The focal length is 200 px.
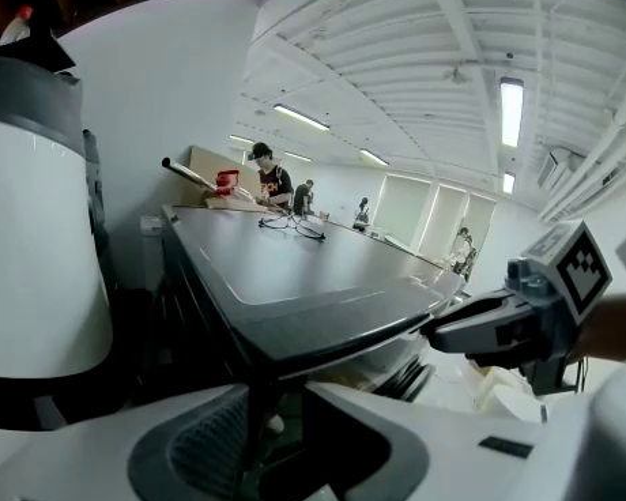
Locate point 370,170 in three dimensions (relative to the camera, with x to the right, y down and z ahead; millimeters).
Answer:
(1708, -2336, 6013)

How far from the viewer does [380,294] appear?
0.205 metres

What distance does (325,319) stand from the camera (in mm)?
129

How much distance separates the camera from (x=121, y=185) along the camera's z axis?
908mm

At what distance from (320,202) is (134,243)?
563.7 centimetres

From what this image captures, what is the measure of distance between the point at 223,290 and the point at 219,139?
154.1 centimetres

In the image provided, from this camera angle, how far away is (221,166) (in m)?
1.292

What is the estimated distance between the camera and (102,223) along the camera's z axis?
2.282ft

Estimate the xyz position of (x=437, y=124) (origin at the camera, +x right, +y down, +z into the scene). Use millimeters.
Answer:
(2029, -2053, 2983)

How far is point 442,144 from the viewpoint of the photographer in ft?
11.917

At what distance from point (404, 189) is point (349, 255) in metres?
6.547

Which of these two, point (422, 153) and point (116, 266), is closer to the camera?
point (116, 266)

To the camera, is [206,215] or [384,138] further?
[384,138]

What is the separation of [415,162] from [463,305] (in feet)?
19.565

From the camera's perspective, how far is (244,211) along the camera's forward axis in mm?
555

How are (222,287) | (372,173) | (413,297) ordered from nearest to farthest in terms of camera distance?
(222,287) → (413,297) → (372,173)

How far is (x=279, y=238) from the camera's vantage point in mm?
329

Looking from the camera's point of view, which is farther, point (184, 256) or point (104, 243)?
point (104, 243)

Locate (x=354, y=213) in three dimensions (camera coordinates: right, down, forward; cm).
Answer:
(123.1, -111.5, 620.7)

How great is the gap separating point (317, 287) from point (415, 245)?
21.682 ft

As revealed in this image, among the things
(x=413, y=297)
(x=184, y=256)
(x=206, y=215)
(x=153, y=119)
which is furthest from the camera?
(x=153, y=119)

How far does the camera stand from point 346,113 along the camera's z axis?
11.689ft

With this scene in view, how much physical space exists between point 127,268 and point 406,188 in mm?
6647
